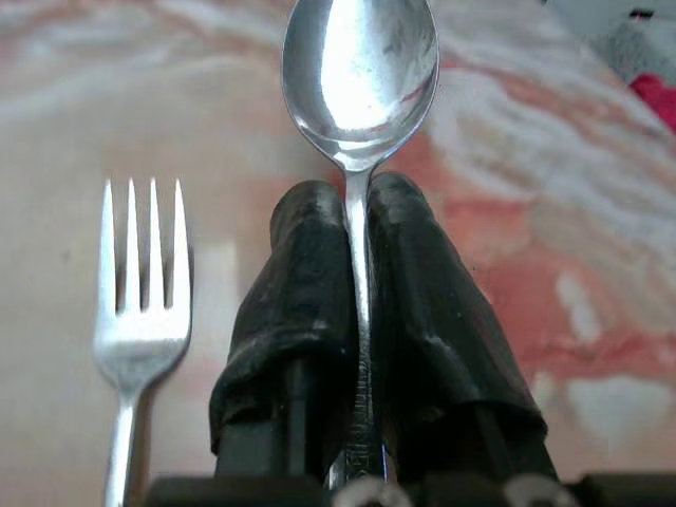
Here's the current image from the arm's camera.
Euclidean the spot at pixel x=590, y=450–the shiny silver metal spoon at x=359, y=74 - 11.7 cm
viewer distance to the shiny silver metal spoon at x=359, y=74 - 11.0 cm
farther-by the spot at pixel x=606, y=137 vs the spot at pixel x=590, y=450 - 11.1 cm
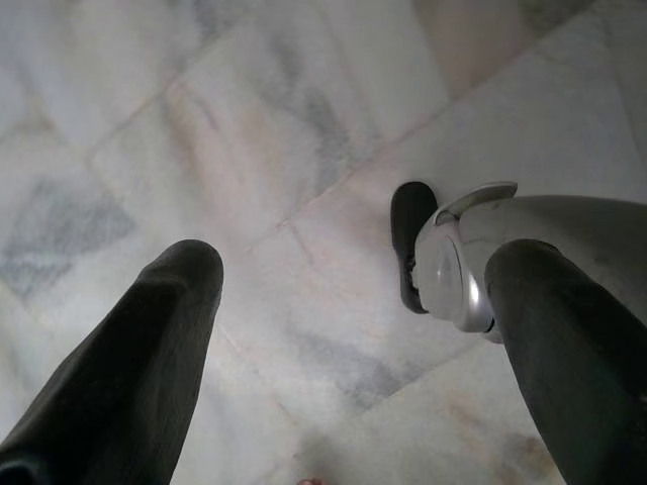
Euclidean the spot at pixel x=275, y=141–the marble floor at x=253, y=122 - 4.2 cm
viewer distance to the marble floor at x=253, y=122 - 59.3 cm
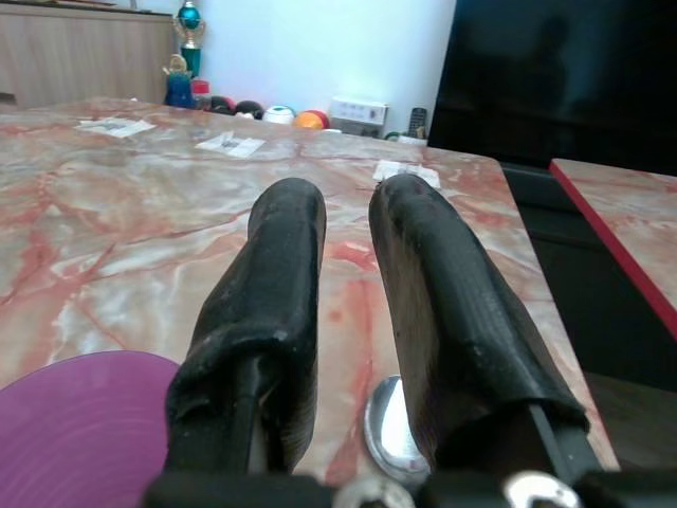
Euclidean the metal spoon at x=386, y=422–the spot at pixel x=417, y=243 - 18.6 cm
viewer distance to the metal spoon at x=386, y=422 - 23.0 cm
